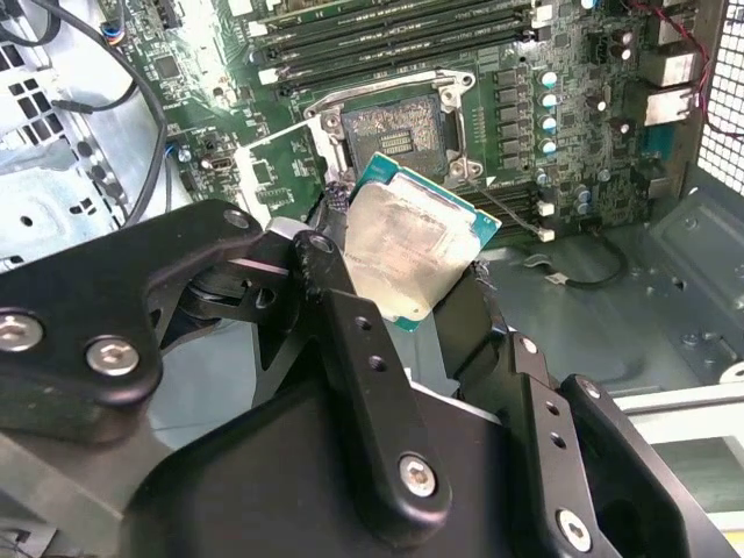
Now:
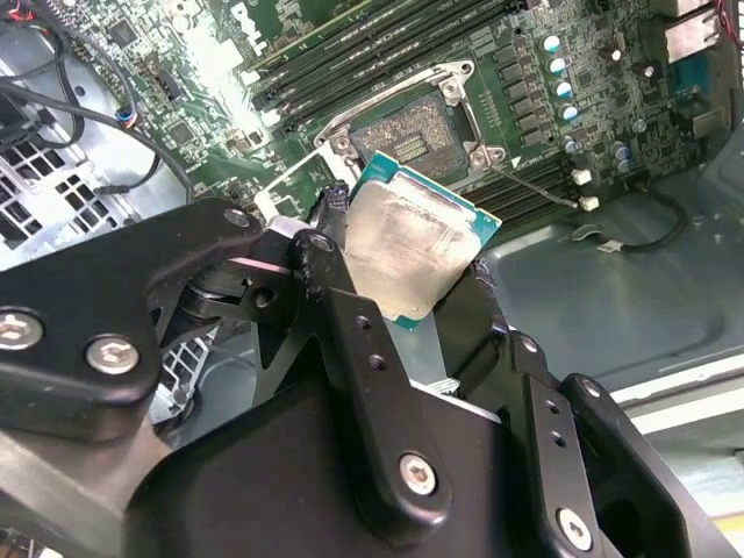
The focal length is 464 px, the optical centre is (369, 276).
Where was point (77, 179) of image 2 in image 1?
[34, 85]
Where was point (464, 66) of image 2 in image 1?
[465, 78]
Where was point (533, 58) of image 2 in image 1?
[529, 88]
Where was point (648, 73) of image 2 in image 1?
[623, 130]
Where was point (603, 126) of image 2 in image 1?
[574, 167]
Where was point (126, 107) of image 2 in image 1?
[113, 22]
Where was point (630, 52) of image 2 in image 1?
[612, 107]
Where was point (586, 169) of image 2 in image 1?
[551, 202]
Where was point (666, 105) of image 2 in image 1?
[630, 162]
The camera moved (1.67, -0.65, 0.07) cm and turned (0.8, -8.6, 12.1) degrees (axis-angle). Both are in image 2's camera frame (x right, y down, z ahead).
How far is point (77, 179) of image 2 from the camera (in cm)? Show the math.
Match in image 1: (34, 85)
Lens distortion: small
With the camera's turn undone = (34, 85) rotated by (-0.8, 8.6, -12.1) degrees = (103, 170)
Disparity in x = 103 - 77 = 26 px
Pixels from centre = 103 - 369 = -266 px
Depth = (focal length × move right - pixels from centre × move ahead) / disparity = (464 × 1.67 - (-266) × 0.07) / 26 = (774.88 - (-18.62)) / 26 = 793.5 / 26 = 30.5 cm
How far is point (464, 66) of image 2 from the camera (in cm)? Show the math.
Match in image 1: (465, 78)
Lens distortion: small
With the camera's turn undone = (465, 78) rotated by (-0.8, 8.6, -12.1) degrees = (494, 55)
Disparity in x = 494 - 464 = 30 px
Pixels from centre = 494 - 369 = 125 px
Depth = (focal length × move right - pixels from centre × move ahead) / disparity = (464 × 1.67 - 125 × 0.07) / 30 = (774.88 - 8.75) / 30 = 766.13 / 30 = 25.5 cm
